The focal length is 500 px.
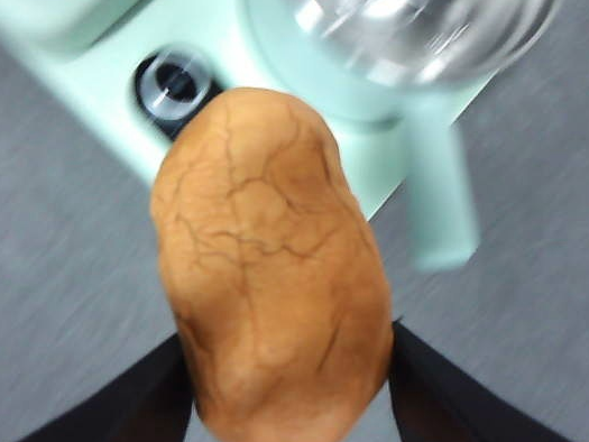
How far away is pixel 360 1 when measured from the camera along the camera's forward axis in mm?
241

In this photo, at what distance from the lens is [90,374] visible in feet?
1.069

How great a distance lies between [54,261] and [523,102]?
14.57 inches

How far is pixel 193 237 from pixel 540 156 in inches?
14.88

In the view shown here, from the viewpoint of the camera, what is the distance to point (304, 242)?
0.345 ft

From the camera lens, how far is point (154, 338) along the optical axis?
336 mm

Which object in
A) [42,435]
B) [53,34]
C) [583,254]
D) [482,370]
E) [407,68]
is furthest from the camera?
[583,254]

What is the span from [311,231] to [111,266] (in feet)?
0.853

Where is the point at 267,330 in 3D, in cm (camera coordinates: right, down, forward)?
(-0.5, 2.2, 10.0)

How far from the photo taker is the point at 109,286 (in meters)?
0.332

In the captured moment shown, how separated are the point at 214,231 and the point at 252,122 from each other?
0.026 metres

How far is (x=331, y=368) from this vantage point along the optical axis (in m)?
0.099

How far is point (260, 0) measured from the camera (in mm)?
254

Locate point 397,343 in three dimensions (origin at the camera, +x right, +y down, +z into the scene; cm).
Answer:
(2.2, 2.6, 10.9)

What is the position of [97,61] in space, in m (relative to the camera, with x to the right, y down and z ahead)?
(-0.110, -0.089, 0.282)

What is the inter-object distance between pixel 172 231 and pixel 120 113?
0.197 m

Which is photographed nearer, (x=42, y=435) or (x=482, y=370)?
(x=42, y=435)

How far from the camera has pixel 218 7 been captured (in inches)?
11.82

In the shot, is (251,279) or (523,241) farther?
(523,241)

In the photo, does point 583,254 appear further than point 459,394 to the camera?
Yes

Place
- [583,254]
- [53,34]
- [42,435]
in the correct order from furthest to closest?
[583,254] > [53,34] > [42,435]

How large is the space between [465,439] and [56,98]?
0.332 metres

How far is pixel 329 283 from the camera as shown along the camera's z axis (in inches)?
4.03
